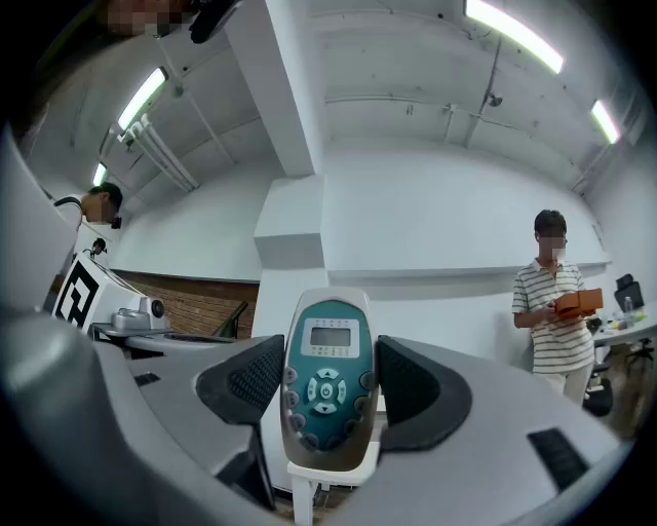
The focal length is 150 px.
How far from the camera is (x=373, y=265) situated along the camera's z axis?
87.4cm

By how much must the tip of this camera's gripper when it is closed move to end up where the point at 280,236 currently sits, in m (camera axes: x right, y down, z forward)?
(-0.270, -0.188, 0.729)

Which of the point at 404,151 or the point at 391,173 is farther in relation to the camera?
the point at 404,151

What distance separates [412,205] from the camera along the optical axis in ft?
3.344

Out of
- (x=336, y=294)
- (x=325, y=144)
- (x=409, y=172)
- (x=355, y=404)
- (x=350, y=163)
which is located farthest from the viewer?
(x=325, y=144)

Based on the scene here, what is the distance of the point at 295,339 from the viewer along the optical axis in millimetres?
91

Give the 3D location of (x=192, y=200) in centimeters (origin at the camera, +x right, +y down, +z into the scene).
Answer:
(-192.5, -84.0, 165.8)

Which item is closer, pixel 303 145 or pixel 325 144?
pixel 303 145

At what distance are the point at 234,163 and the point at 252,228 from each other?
149.3cm

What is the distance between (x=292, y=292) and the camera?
85.3cm

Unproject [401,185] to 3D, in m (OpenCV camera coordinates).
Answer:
(0.579, -0.613, 1.120)

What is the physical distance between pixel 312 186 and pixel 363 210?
39.1 cm

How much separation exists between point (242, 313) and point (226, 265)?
40.4cm

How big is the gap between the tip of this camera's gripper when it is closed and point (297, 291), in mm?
774

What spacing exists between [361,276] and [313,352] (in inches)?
36.53

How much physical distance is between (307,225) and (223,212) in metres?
1.162

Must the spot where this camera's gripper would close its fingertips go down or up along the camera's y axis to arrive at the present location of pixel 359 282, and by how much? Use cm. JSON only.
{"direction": "down", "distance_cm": 8.7}

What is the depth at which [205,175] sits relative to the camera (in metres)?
1.915

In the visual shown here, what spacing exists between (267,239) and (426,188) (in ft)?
4.133

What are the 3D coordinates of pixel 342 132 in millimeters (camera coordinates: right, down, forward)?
(143, -1552, 1545)

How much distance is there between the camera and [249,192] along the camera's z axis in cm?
141.9

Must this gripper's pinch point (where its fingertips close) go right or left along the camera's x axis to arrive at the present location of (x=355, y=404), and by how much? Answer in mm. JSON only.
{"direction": "right", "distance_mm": 20}

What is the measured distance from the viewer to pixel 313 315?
0.098 m

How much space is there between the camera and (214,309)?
3.583ft

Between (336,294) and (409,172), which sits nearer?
(336,294)

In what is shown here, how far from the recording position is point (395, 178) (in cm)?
116.4

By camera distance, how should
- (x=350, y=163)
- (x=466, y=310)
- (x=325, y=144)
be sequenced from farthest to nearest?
(x=325, y=144) > (x=350, y=163) > (x=466, y=310)
